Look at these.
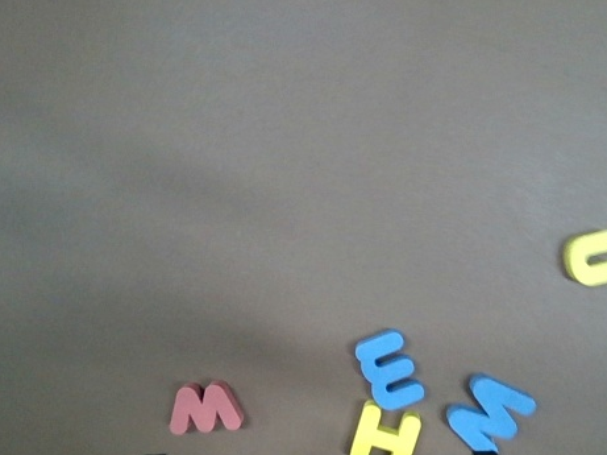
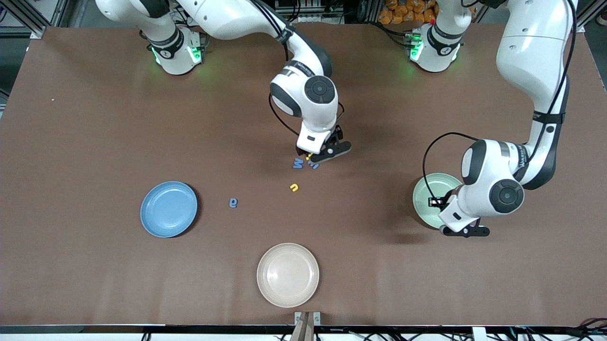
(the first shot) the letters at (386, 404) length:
38 mm
